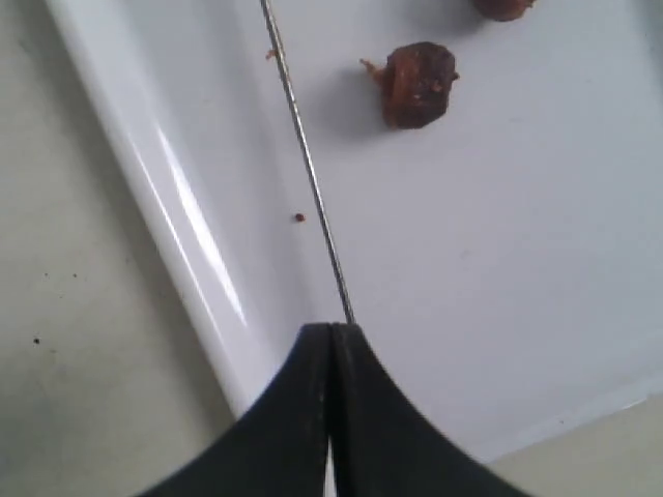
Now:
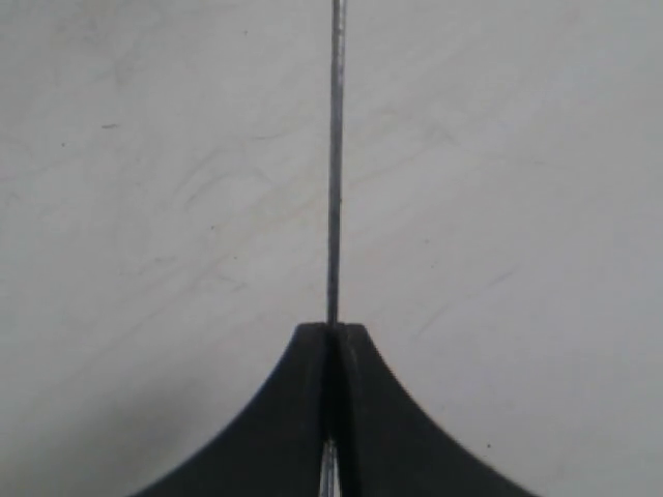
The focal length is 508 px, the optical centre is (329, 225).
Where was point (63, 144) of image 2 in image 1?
out of view
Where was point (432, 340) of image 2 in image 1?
out of view
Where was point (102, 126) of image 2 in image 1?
out of view
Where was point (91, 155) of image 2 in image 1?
out of view
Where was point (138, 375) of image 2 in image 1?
out of view
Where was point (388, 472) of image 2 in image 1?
on the gripper
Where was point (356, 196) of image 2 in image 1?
out of view
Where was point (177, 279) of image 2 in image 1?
out of view
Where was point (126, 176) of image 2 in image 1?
out of view
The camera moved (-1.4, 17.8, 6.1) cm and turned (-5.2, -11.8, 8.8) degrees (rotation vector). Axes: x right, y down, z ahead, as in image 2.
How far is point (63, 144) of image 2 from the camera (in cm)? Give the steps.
Match in image 1: out of view, so can't triangulate
Depth ~ 16.4 cm
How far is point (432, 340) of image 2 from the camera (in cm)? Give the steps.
Match in image 1: out of view, so can't triangulate
Depth ~ 16.2 cm
